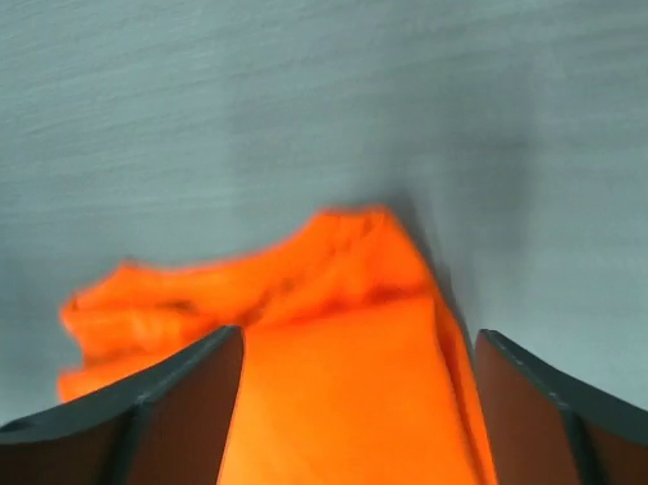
Input: Say how far the tool tip is from the orange fabric near (356, 481).
Output: 11.3 cm
